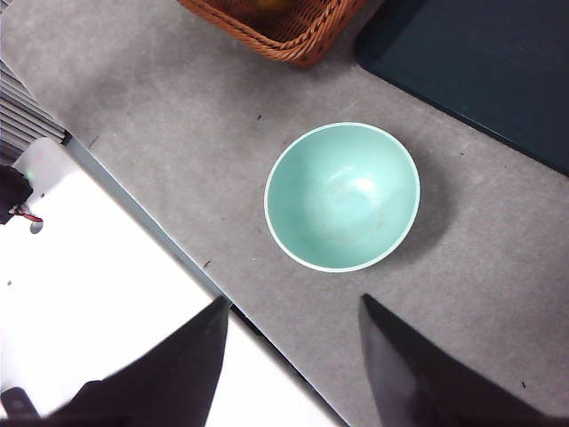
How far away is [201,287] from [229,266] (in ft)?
0.114

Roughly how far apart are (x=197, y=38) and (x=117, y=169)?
181mm

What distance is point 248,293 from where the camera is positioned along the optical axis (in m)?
0.367

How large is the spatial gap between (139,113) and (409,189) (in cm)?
33.2

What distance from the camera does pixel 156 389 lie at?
0.074 m

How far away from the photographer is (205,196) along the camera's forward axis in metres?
0.411

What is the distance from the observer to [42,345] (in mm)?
420

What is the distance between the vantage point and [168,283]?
0.395 m

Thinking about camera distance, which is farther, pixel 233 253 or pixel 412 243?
pixel 233 253

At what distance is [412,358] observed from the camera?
0.275 feet

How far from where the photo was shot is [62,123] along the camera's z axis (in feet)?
1.675

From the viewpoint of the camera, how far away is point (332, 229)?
35.5 cm

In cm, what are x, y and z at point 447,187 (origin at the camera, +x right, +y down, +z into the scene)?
(13.1, -2.1, 33.8)

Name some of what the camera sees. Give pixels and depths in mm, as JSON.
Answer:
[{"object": "basket", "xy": [284, 27], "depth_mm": 434}, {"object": "mint-green ribbed bowl", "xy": [342, 197], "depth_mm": 361}, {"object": "dark rectangular plate", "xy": [480, 72], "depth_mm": 352}]

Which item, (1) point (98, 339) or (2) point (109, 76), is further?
(2) point (109, 76)

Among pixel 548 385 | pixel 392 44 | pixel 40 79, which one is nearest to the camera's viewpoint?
pixel 548 385

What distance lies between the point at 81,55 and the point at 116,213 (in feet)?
0.814

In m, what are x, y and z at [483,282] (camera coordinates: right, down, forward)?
(0.146, 0.054, 0.308)
